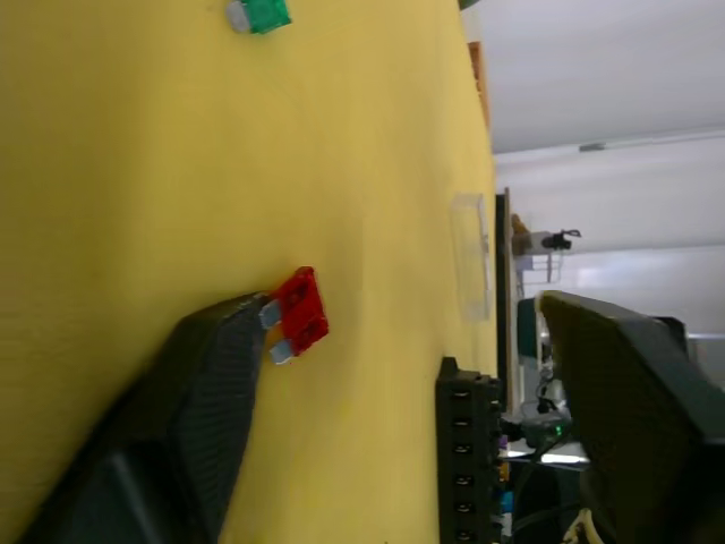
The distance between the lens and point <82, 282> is 6.2 cm.
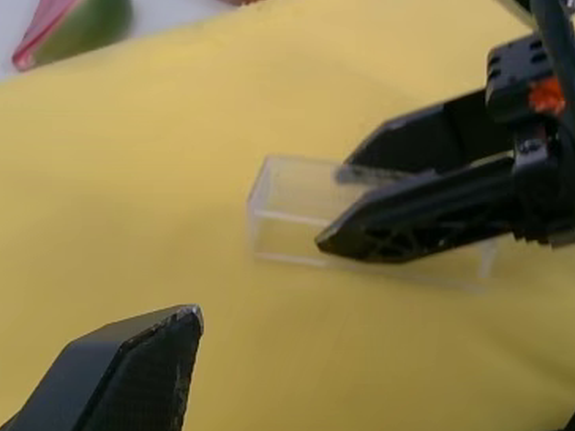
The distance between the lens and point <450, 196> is 18.3 cm.
